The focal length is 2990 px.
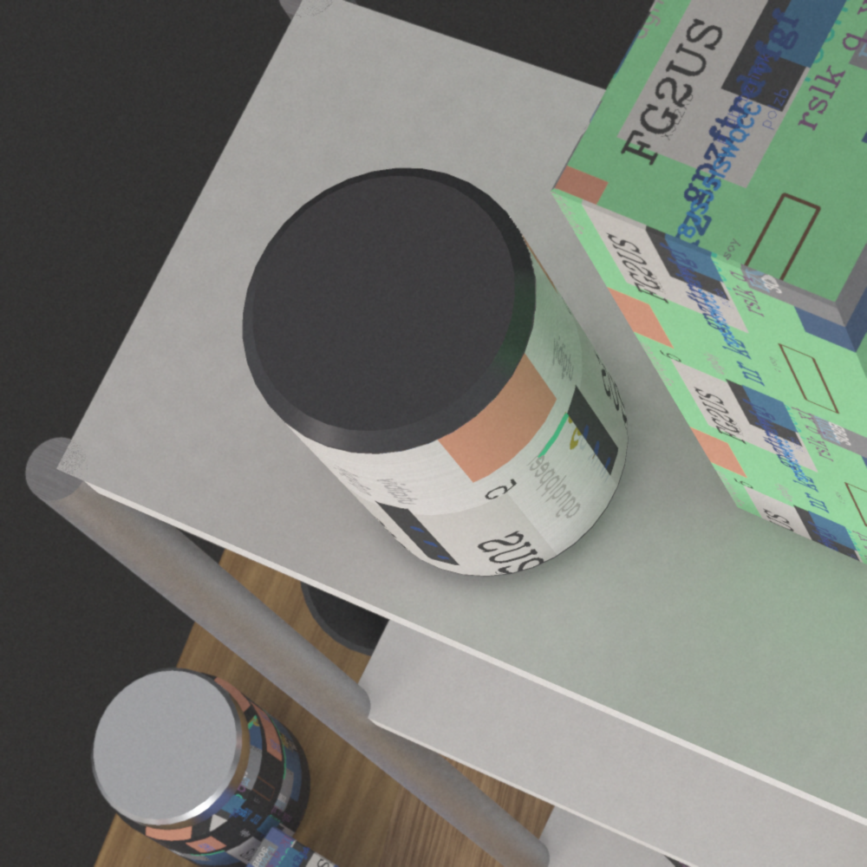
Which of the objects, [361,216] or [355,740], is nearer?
[361,216]

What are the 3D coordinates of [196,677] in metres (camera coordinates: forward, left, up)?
(1.333, 0.106, -0.109)

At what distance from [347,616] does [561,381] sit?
2.137 ft

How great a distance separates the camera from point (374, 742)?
1.12m

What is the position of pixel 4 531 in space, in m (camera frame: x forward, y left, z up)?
(2.248, 0.322, -0.074)

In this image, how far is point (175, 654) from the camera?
2175 mm

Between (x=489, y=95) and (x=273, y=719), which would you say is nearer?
(x=489, y=95)

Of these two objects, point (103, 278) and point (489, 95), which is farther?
point (103, 278)

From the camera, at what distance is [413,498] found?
742mm

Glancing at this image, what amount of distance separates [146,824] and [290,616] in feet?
0.51

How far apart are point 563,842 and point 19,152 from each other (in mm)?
1155

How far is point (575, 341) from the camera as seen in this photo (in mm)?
751

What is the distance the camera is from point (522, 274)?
713 mm

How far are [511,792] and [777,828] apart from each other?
1.126ft

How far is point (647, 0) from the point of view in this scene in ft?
7.37

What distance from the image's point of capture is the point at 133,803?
132.1 cm

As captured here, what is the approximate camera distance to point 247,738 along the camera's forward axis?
132.6 cm
